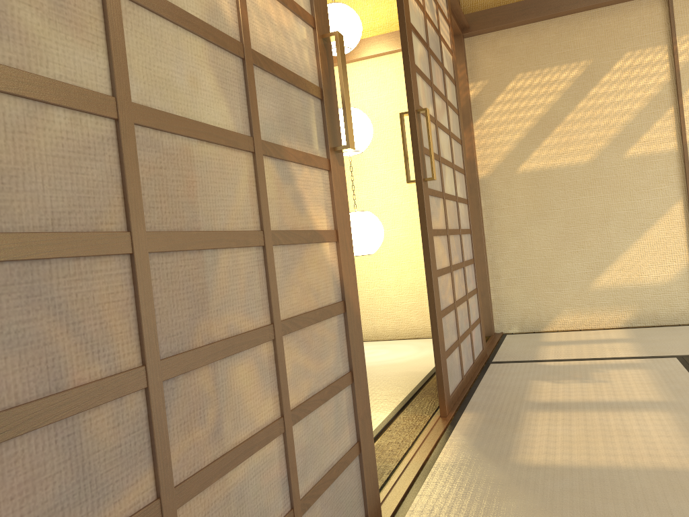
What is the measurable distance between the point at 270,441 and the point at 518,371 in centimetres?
233

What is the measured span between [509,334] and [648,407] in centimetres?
202

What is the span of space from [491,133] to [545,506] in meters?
3.32

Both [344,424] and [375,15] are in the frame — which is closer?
[344,424]

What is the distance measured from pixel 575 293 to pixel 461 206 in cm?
144

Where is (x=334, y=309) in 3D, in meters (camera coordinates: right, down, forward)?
(-0.02, 0.12, 1.45)

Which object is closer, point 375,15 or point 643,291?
point 643,291

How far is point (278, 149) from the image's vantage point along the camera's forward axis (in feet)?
4.09

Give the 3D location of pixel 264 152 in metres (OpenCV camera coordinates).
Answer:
(-0.16, -0.21, 1.19)

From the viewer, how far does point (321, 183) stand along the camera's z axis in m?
1.46

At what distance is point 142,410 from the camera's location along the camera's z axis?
79cm

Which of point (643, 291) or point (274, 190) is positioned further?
point (643, 291)

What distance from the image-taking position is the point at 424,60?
2822 millimetres

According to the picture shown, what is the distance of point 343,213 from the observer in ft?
5.11

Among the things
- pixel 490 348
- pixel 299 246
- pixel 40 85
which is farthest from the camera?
pixel 490 348

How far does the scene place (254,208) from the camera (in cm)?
113

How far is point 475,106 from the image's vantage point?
14.7ft

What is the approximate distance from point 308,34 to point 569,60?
334 cm

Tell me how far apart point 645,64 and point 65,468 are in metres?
4.42

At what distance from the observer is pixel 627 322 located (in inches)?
165

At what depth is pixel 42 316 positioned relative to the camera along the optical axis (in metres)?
0.66

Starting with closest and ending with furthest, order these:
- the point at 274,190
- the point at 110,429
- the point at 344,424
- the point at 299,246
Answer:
the point at 110,429 → the point at 274,190 → the point at 299,246 → the point at 344,424

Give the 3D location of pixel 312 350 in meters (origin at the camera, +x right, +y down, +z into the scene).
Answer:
(-0.07, 0.20, 1.32)
